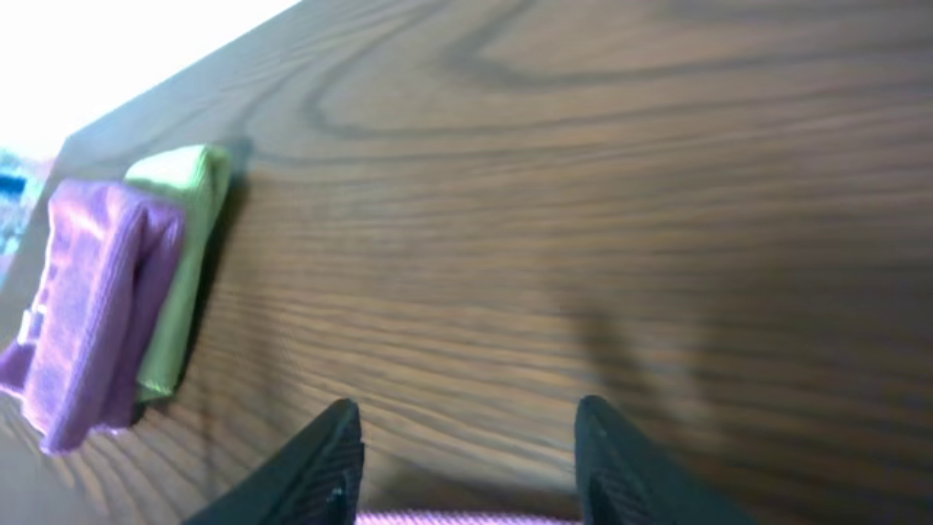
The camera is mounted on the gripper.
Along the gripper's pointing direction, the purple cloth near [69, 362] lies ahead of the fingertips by 132 mm.
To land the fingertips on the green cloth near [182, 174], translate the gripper 172 mm to the left, 0 mm up and 209 mm forward.
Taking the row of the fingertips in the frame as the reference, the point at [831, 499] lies below it.
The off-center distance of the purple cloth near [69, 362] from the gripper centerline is 212 mm to the left.
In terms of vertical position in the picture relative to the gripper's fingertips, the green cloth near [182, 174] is further up.
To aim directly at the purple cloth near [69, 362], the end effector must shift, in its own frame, down.
